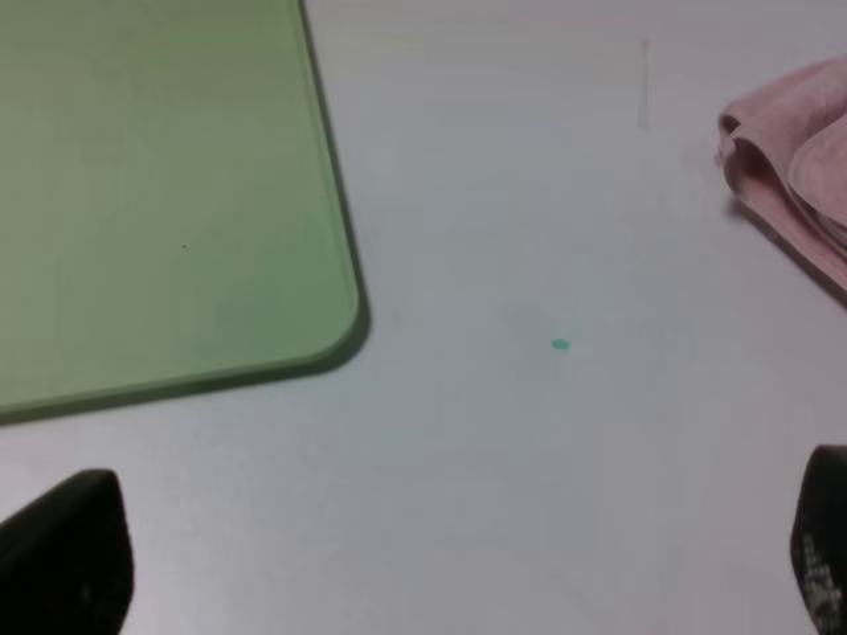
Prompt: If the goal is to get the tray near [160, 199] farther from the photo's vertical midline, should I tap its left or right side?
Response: right

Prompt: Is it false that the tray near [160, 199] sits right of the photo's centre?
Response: yes

